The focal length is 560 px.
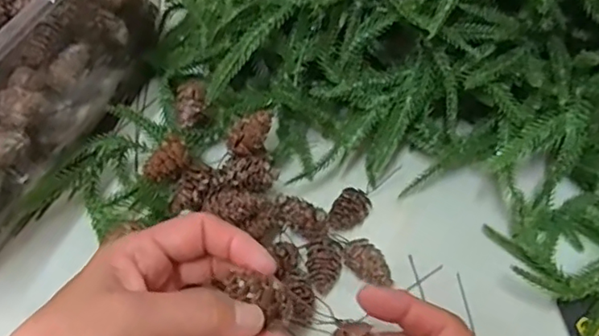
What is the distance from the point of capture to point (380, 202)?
0.399 metres

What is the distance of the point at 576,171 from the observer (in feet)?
1.386

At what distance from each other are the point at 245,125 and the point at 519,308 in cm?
21.2

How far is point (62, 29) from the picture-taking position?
0.346 metres

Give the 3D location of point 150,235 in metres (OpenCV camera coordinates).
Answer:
(-0.070, 0.031, 0.257)

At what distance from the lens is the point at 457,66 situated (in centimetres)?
38.2

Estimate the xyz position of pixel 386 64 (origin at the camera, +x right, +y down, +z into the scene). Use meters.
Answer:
(0.062, -0.074, 0.407)

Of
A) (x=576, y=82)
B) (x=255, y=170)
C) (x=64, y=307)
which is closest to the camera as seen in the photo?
(x=64, y=307)

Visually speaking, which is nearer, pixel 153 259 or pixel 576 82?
pixel 153 259

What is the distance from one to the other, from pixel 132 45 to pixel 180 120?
2.77 inches

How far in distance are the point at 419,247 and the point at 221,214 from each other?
14.0 centimetres

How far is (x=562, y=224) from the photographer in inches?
15.58

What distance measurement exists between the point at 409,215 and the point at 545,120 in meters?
0.106

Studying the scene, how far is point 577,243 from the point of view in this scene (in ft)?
1.284

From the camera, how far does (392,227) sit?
389 millimetres

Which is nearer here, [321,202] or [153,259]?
[153,259]

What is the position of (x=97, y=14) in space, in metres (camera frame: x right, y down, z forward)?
(-0.131, -0.099, 0.356)

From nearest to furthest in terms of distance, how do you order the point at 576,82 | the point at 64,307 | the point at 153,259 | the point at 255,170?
the point at 64,307 < the point at 153,259 < the point at 255,170 < the point at 576,82

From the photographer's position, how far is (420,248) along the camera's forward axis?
0.383 metres

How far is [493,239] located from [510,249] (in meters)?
0.013

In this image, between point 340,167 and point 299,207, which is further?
point 340,167

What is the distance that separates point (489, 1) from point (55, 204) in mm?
324

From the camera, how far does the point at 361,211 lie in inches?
14.75
